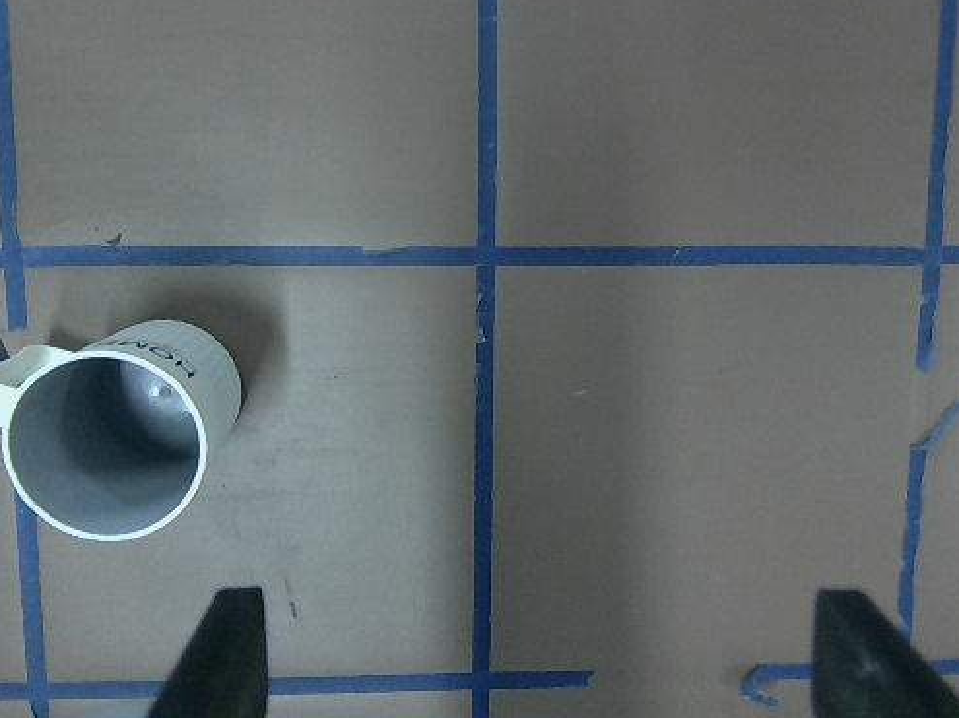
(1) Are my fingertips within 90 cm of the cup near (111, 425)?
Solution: yep
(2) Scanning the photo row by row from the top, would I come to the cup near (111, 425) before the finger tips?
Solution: yep
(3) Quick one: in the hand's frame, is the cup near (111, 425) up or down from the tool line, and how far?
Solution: down: 4.8 cm
